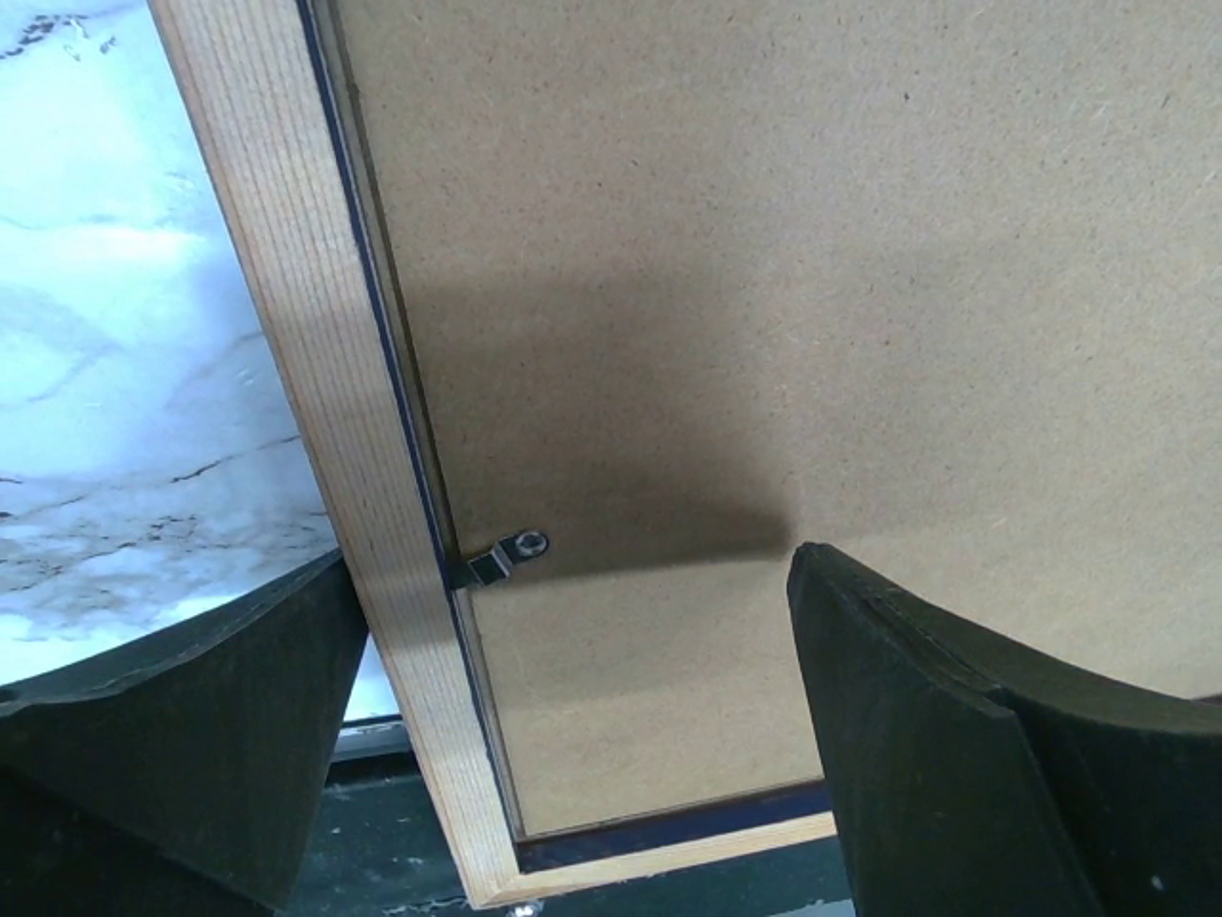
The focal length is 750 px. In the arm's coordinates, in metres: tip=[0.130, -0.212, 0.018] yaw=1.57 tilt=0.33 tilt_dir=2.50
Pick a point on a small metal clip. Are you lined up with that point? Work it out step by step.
Small metal clip: pixel (493, 564)
Where the gripper would land: (582, 556)
Offset right in the picture ≈ -0.017 m
Offset up in the picture ≈ 0.002 m
Picture right, in the arm's axes = (cos(yaw), sin(yaw)) = (cos(1.57), sin(1.57)) = (0.001, 1.000)
Picture up, in the arm's axes = (-sin(yaw), cos(yaw)) = (-1.000, 0.001)
Move = offset right * picture right + offset up * picture up = -0.017 * (0.001, 1.000) + 0.002 * (-1.000, 0.001) = (-0.002, -0.017) m
New position = tip + move = (0.130, -0.212) + (-0.002, -0.017) = (0.128, -0.229) m
Length of the move = sqrt((-0.002)^2 + (-0.017)^2) = 0.017 m
Lined up (within 0.02 m)? 0.017 < 0.02, so yes
